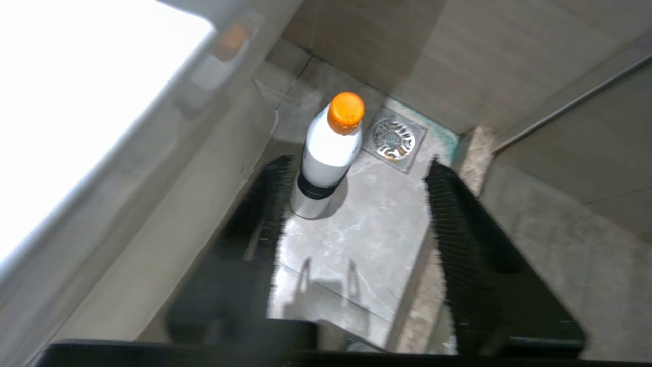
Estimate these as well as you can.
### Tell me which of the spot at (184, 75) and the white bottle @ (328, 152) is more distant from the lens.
I think the white bottle @ (328, 152).

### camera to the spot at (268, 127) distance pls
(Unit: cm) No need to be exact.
The camera is 57 cm from the spot at (268, 127).

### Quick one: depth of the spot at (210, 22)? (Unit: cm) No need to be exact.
12 cm.

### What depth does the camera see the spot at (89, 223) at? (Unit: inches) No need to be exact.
I'd estimate 4 in.

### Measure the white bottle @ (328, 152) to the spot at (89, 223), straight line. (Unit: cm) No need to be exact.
~23 cm

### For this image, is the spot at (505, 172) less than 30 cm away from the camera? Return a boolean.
false

